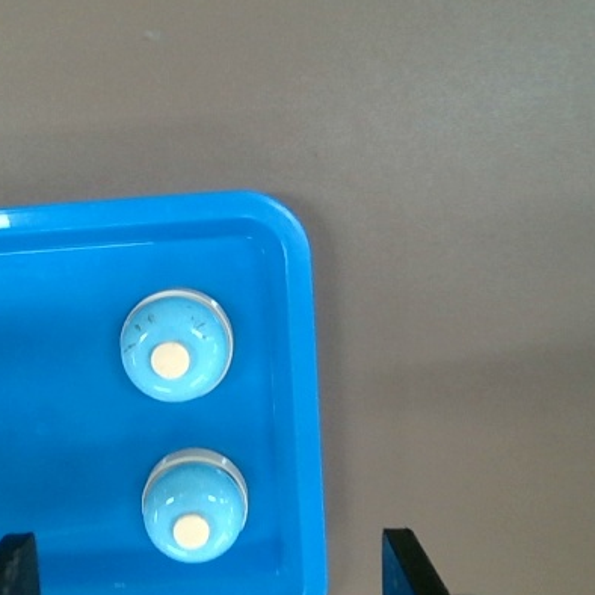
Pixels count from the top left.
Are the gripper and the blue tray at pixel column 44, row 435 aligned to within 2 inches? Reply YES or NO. NO
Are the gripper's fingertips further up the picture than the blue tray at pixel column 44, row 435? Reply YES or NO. NO.
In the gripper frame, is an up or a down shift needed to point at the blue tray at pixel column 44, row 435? It's down in the gripper's frame.
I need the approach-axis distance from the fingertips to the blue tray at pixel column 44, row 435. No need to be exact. 8 inches more.
